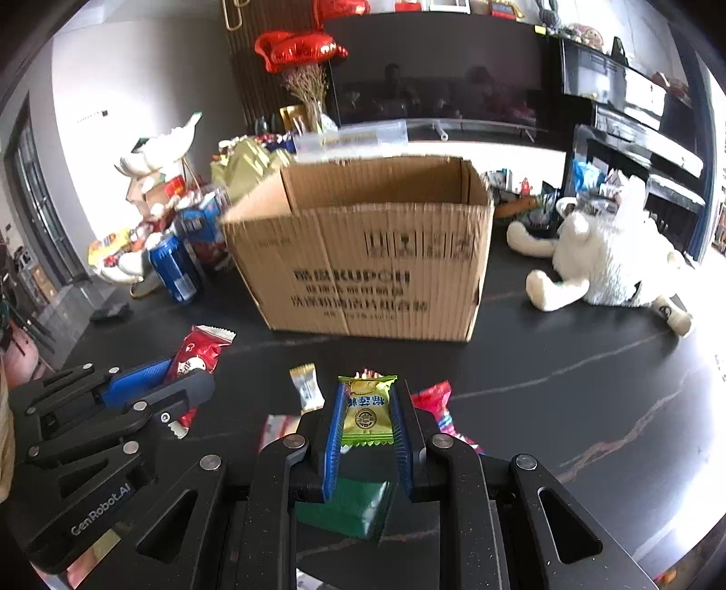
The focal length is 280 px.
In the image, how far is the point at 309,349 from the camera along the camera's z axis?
0.302 meters

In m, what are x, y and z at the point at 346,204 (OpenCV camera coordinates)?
(-0.026, -0.139, 0.341)

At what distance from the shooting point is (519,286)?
330mm

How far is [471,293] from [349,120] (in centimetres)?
155.8

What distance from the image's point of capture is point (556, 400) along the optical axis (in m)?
0.214

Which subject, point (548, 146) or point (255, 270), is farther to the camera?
point (548, 146)

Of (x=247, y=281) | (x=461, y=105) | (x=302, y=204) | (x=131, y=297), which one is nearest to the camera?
(x=247, y=281)

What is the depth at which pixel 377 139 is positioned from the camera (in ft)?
1.354

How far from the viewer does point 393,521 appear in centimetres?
16.9

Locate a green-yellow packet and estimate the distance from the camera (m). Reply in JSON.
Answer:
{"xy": [366, 410], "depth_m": 0.122}

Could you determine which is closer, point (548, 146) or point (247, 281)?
point (247, 281)

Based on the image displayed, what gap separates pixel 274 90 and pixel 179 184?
4.331 ft

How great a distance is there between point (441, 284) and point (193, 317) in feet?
1.183

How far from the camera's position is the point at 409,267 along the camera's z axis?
0.720 feet

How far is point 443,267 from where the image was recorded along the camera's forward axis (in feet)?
0.700

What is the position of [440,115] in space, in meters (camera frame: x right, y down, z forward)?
(0.413, -1.111, 1.259)

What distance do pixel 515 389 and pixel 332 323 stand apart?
0.649ft

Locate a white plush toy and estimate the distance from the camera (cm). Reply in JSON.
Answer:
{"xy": [603, 263], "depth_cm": 24.5}

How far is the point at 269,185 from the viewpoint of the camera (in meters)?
0.299
